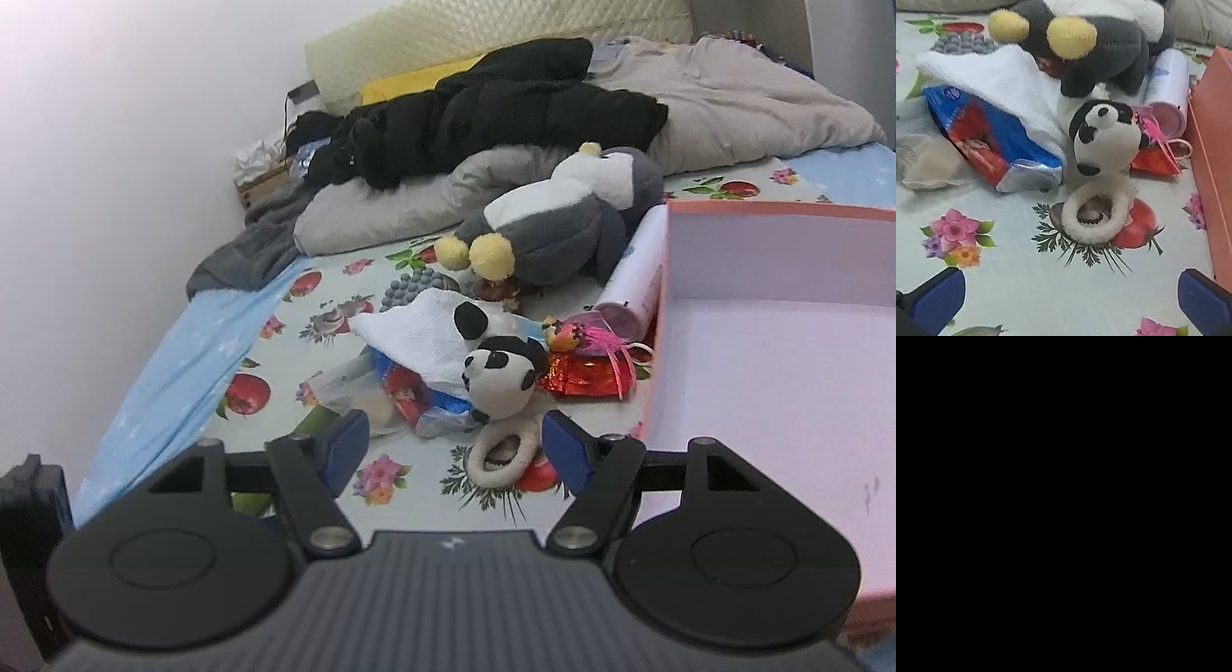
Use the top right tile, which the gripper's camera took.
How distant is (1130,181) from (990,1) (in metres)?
0.431

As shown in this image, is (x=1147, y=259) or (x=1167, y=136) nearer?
(x=1147, y=259)

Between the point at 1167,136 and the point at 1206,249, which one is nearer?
the point at 1206,249

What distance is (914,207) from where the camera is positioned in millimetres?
289

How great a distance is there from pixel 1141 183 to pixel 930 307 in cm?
30.4

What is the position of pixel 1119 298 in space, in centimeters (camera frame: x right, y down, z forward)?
(4.3, 10.2, 27.1)

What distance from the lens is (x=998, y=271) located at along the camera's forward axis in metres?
0.266

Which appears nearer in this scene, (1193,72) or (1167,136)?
(1167,136)

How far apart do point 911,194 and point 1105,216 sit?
176 millimetres

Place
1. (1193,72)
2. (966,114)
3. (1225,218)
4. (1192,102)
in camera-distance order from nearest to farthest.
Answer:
(1225,218) < (966,114) < (1192,102) < (1193,72)

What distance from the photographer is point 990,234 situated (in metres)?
0.288

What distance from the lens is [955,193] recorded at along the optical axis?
0.311m

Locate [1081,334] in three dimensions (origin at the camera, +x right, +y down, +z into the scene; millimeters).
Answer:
(12, 120, 242)

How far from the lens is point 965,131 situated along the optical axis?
336 millimetres

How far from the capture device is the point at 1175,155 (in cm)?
43.5

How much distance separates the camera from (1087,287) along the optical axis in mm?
273

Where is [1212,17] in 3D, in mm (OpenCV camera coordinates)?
(343, -357, 749)

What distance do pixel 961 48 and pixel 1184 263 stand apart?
339mm

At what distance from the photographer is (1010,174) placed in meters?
0.310

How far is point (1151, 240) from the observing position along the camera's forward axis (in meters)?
0.324

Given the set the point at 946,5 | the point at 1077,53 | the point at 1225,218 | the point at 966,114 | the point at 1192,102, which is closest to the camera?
the point at 1225,218

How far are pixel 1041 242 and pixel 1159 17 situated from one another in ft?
1.351

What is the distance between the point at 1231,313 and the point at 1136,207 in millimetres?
261
